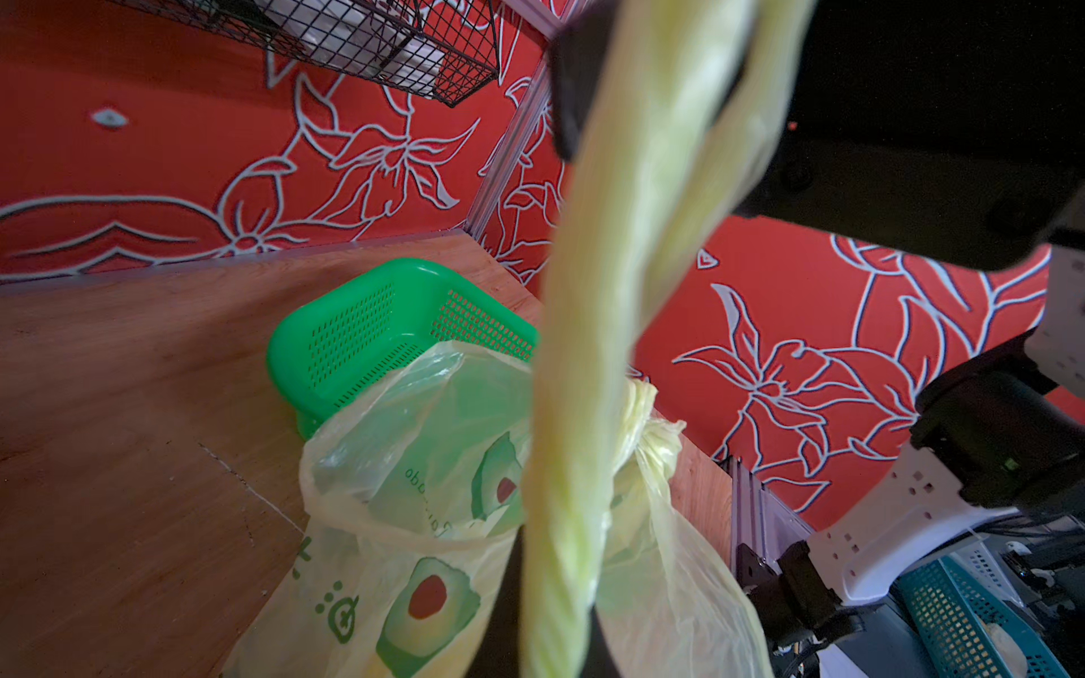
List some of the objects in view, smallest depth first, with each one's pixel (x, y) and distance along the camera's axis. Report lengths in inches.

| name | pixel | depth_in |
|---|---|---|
| green plastic basket | [340, 343] | 15.2 |
| teal plastic basket | [947, 605] | 27.0 |

